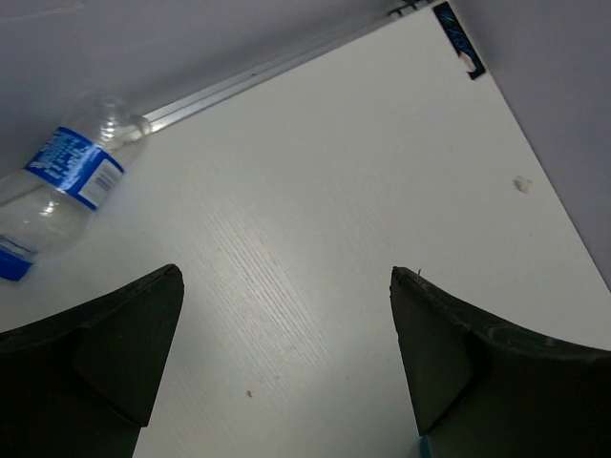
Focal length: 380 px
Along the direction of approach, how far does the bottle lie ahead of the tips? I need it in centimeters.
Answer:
about 13.0 centimeters
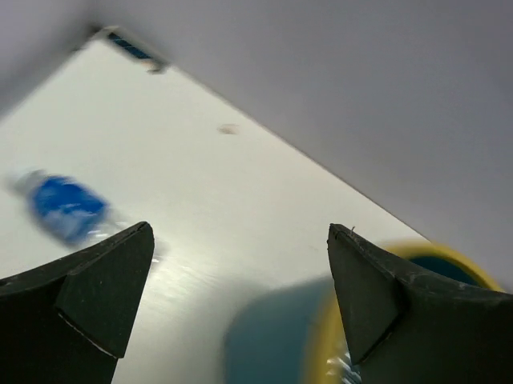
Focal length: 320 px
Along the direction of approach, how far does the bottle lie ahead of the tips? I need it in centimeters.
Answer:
about 12.8 centimeters
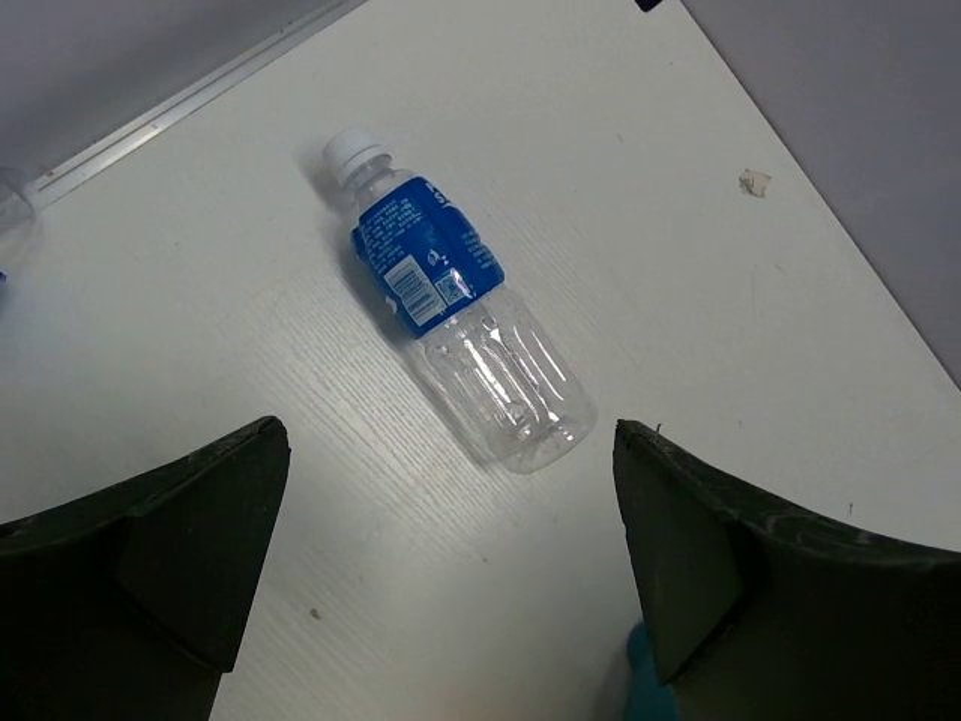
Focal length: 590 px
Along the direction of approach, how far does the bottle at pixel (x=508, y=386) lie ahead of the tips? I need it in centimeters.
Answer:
about 14.0 centimeters
